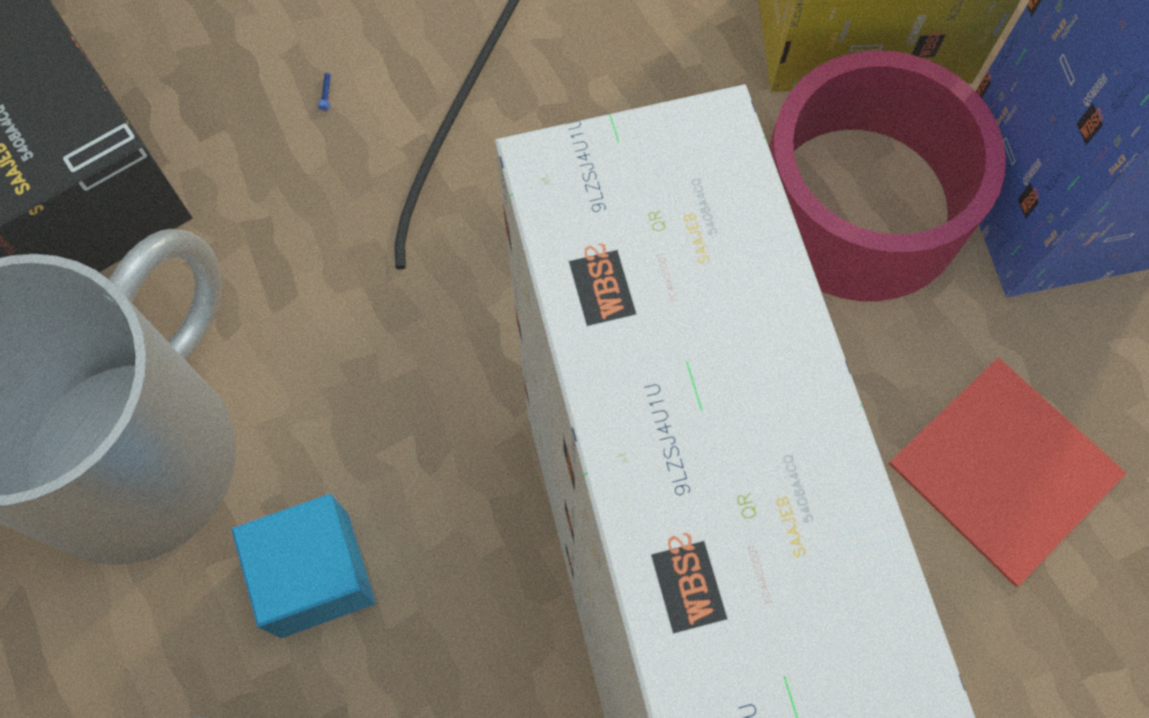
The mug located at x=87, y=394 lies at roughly 450 mm from the camera.
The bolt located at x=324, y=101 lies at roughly 497 mm from the camera.
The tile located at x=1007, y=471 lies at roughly 441 mm from the camera.
